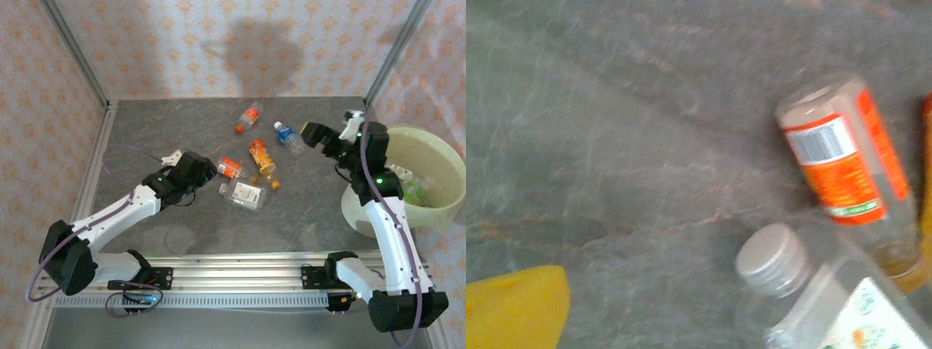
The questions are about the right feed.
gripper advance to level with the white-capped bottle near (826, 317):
77 millimeters
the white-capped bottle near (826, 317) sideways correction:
right 44 millimeters
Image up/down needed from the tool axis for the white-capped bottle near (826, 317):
down
